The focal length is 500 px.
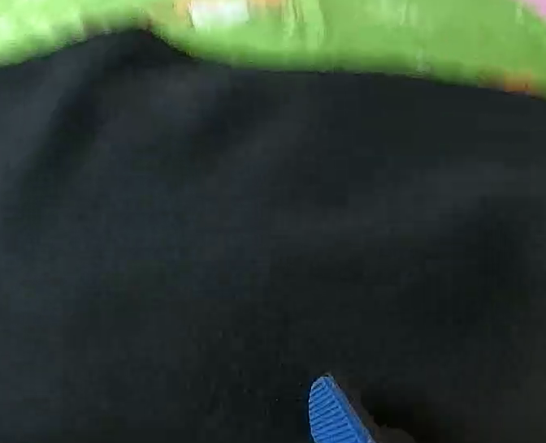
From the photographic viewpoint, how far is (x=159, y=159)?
203 millimetres

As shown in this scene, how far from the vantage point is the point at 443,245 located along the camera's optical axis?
162 millimetres

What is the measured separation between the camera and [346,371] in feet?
0.446

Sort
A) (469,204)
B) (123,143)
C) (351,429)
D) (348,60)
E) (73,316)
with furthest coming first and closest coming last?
1. (348,60)
2. (123,143)
3. (469,204)
4. (73,316)
5. (351,429)

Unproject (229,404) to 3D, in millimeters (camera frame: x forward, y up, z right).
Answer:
(131, -50, -10)

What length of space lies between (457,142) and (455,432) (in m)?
0.124

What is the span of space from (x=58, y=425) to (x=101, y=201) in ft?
0.303

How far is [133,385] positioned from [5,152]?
0.142 meters

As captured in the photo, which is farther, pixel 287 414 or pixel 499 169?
pixel 499 169

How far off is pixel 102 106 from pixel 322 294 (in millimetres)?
144

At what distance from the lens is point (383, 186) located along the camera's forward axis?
0.187 meters

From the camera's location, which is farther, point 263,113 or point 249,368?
point 263,113

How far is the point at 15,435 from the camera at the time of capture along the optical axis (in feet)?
0.392

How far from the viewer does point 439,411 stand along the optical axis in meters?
0.126

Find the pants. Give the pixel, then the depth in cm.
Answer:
(222, 243), 16.9 cm

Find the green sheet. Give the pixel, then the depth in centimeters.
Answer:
[384, 15], 36.2 centimeters

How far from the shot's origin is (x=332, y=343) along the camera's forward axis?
142mm

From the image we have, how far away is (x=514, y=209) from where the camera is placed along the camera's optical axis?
0.564ft

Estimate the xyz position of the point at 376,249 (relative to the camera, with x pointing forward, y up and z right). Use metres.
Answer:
(0.163, -0.009, 0.034)
